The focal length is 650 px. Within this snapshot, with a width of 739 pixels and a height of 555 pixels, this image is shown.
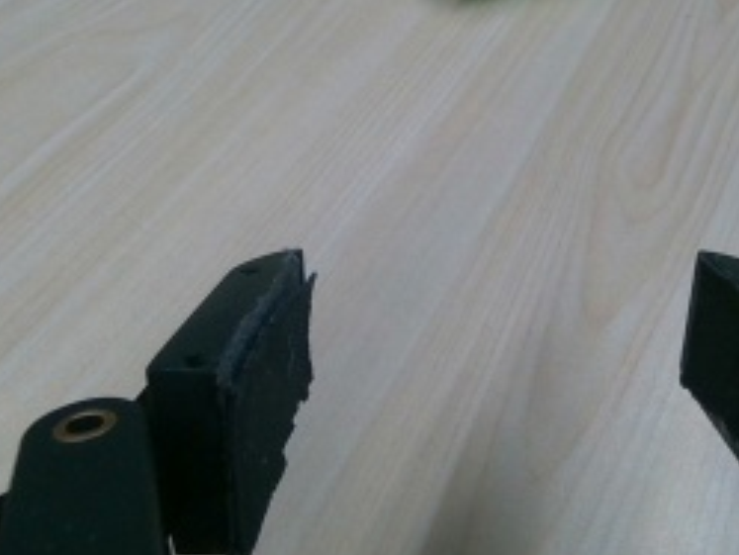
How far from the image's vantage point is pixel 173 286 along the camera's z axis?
16.9cm

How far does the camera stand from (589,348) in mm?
156

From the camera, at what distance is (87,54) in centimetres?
21.7

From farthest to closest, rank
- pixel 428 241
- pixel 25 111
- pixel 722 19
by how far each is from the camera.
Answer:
pixel 722 19
pixel 25 111
pixel 428 241

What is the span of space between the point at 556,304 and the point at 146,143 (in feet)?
0.413

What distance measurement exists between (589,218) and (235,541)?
0.136 m

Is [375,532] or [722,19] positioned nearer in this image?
[375,532]

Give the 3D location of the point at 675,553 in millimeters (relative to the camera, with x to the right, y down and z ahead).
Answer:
(64, 58, 130)

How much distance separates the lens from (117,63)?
0.214 m

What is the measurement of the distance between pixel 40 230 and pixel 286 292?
116mm

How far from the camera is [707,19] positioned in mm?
227

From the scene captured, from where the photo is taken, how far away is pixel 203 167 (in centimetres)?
19.0

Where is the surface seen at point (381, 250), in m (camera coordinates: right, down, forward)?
(0.004, -0.007, 0.173)

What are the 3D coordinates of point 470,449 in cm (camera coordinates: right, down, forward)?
(2.3, 3.8, 14.4)

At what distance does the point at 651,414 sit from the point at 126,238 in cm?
14.0

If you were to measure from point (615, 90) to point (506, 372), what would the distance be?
0.112 m

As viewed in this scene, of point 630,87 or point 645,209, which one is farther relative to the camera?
point 630,87

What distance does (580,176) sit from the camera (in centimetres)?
18.6

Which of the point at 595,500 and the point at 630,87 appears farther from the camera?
the point at 630,87

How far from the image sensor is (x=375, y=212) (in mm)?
180

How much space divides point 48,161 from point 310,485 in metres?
0.121

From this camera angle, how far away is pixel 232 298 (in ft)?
0.286

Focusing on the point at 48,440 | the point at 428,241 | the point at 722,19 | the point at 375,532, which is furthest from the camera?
the point at 722,19
